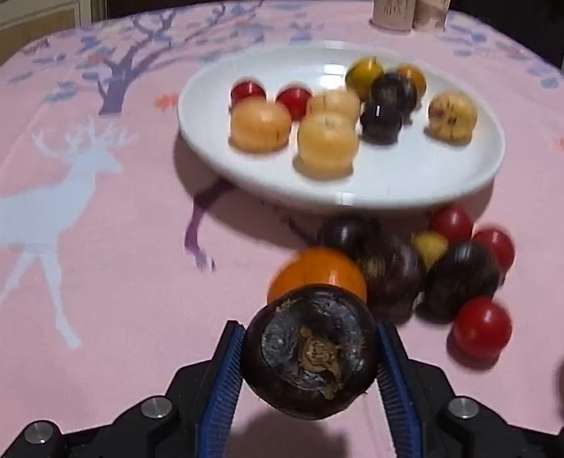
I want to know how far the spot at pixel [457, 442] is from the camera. About 68mm.
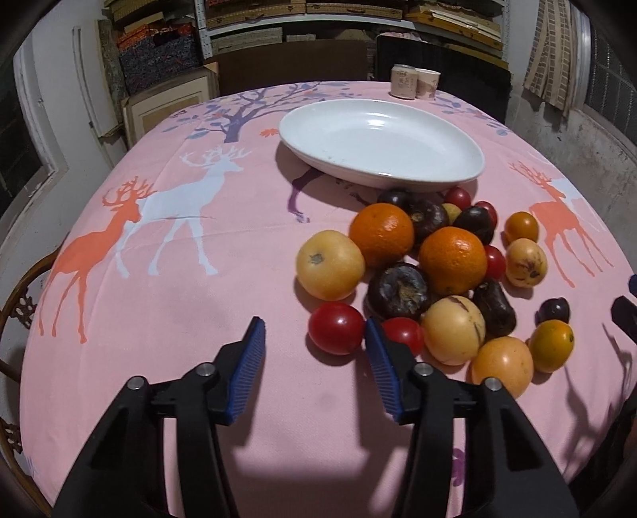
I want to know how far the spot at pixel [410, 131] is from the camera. About 312mm.
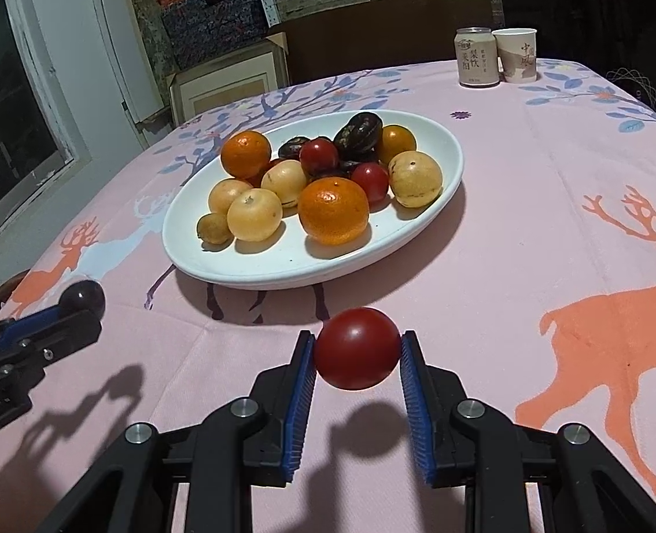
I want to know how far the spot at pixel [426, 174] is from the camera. About 227mm.
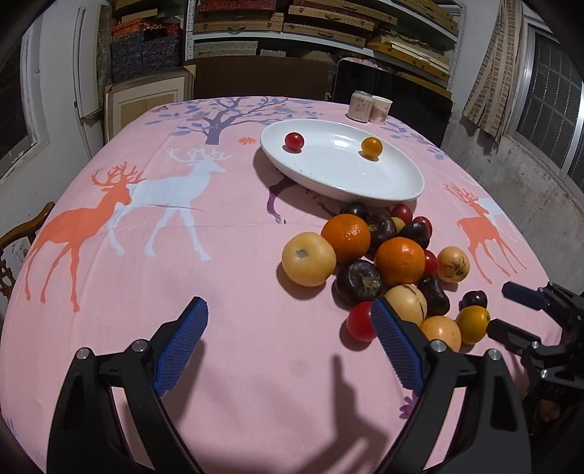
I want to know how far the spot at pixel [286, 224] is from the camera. About 230mm.
